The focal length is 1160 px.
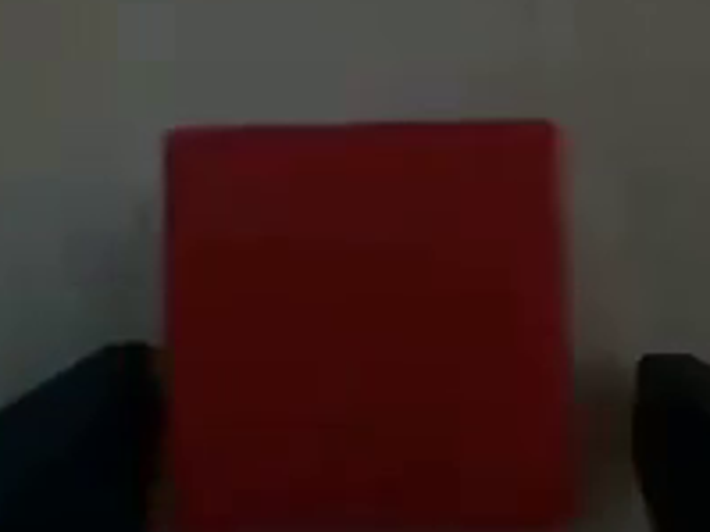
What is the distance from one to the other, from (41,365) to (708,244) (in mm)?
67

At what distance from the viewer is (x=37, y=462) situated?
8.0cm

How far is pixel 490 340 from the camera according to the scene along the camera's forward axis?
0.278 feet

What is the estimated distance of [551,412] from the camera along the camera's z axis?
8.5 centimetres

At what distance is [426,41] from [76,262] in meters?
0.041

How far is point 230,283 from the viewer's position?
0.084 meters

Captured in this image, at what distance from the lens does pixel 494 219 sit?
3.34 inches

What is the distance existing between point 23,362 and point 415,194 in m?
0.048

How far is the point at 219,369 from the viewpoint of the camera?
0.275 feet

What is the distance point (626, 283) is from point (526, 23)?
0.028 meters

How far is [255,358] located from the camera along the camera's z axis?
8.4 cm

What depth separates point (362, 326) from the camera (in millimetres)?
84

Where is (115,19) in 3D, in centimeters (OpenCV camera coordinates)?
(-2.4, -2.5, 11.5)

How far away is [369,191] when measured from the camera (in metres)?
0.085

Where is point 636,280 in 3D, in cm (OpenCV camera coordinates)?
(2.8, 0.1, 11.8)

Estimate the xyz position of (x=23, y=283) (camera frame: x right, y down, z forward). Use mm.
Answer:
(-33, 2, 113)

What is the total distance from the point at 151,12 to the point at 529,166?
0.048 meters
